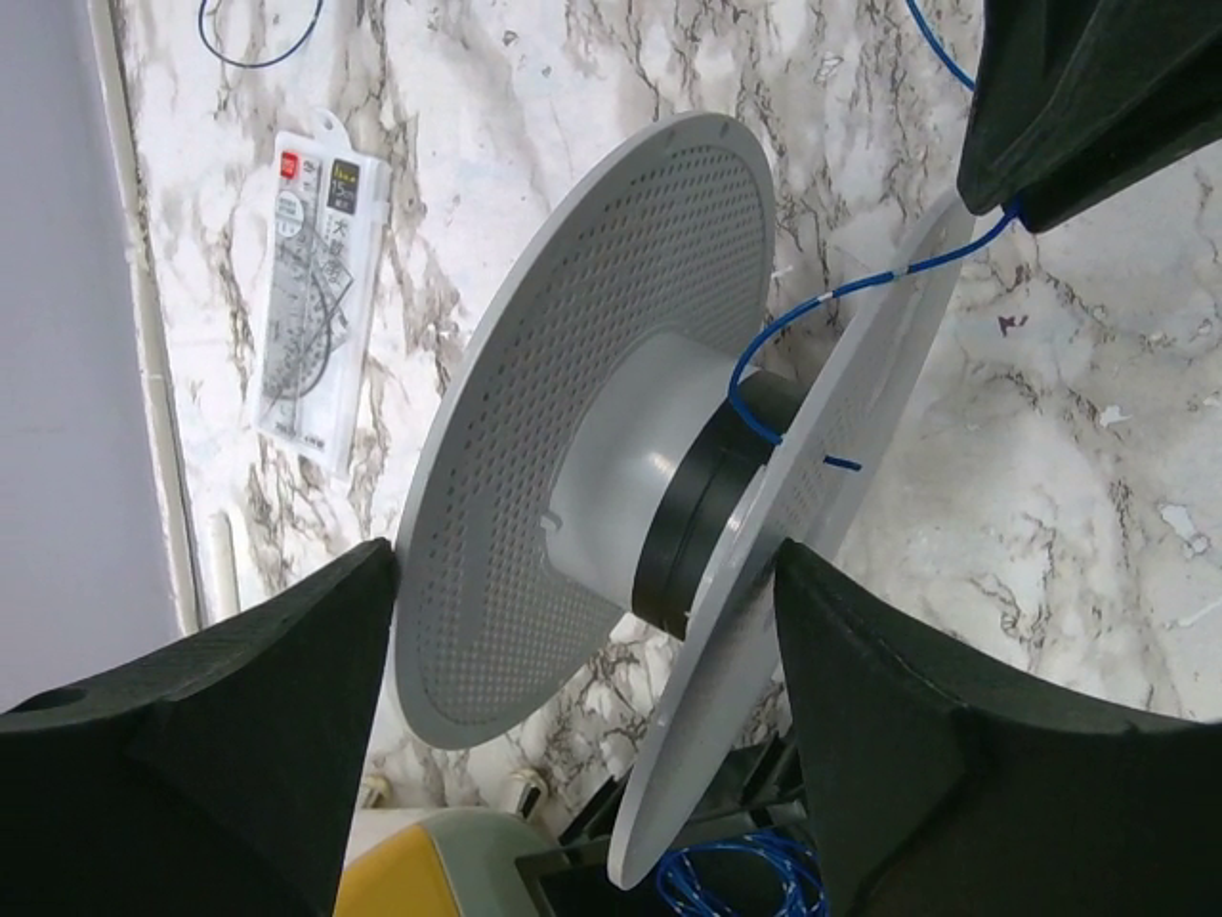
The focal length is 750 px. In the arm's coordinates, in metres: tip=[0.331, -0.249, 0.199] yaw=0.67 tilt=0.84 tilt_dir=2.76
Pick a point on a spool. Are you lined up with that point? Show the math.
Spool: at (573, 440)
Spot straight below the gripper: (639, 534)
Offset right in the picture ≈ -0.017 m
Offset up in the picture ≈ 0.021 m
Picture right, in the arm's axes = (cos(yaw), sin(yaw)) = (cos(0.67), sin(0.67)) = (0.784, 0.621)
Picture up, in the arm's axes = (-sin(yaw), cos(yaw)) = (-0.621, 0.784)
Move = offset right * picture right + offset up * picture up = -0.017 * (0.784, 0.621) + 0.021 * (-0.621, 0.784) = (-0.026, 0.006) m
New position = tip + move = (0.331, -0.249) + (-0.026, 0.006) = (0.305, -0.243) m
Length of the move = sqrt((-0.026)^2 + 0.006^2) = 0.027 m
Lined up (within 0.02 m)? 0.027 >= 0.02, so no
